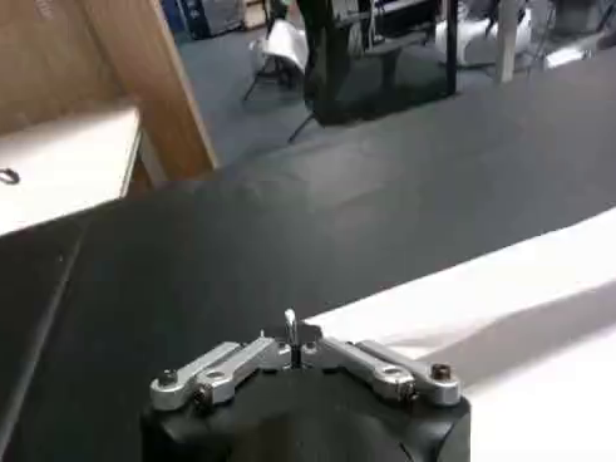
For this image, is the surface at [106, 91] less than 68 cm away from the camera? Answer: no
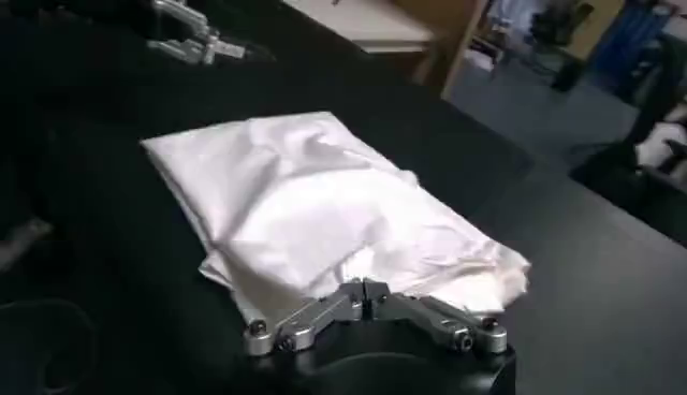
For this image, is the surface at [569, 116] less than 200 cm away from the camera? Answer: no
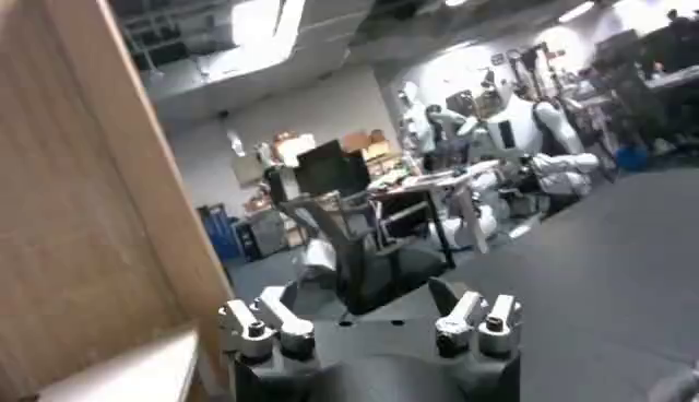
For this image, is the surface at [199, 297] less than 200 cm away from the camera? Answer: yes
